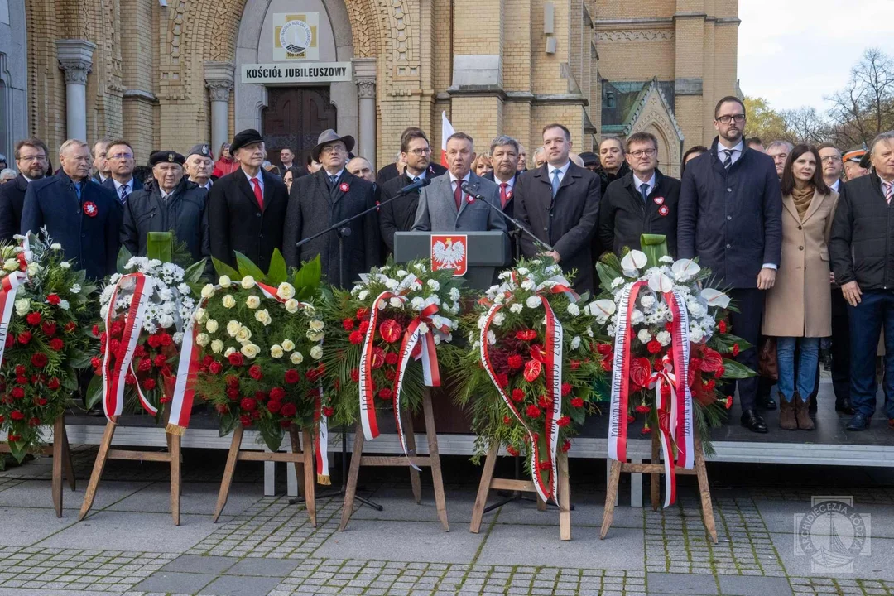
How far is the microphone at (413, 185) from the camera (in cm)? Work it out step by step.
Edges: (396, 193), (431, 181)
True span parallel to the image plane ~ 23.9 cm
Apparent span = sqrt((431 - 396)**2 + (193 - 181)**2) = 37 px
Focal length ~ 990 px
Distance from the camera = focal length * true span / apparent span = 990 * 23.9 / 37 = 639.5 cm
